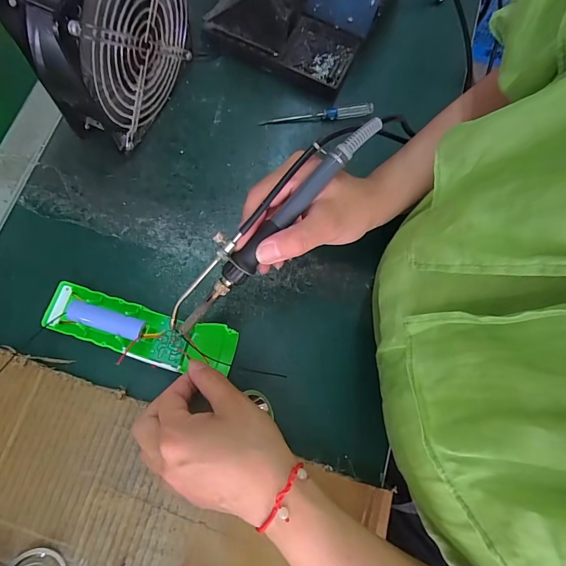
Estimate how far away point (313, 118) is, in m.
0.373
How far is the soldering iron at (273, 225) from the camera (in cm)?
26.1
